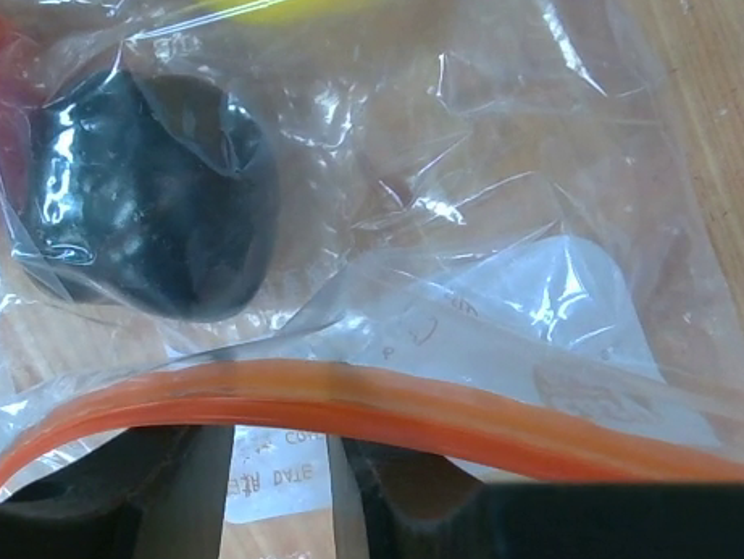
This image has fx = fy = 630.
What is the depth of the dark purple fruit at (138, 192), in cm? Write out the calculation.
Actual size ≈ 5.9 cm
Endpoints: (29, 179), (279, 209)
Size in pixels = √((279 - 29)² + (209 - 179)²) = 252 px
Depth = focal length × actual size / size in pixels = 630 × 5.9 / 252 = 14.8 cm
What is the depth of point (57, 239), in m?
0.146
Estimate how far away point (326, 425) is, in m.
0.101
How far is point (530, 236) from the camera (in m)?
0.168
